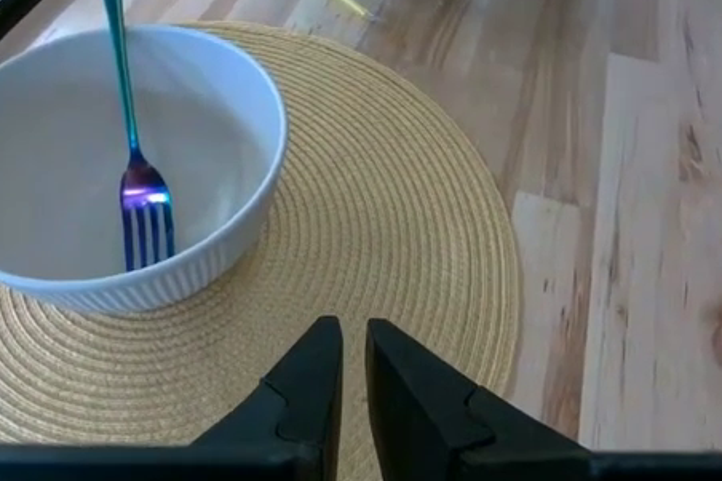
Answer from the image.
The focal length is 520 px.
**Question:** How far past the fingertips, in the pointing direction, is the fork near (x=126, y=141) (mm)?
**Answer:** 181 millimetres

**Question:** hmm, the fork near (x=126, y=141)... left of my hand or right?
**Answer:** Left

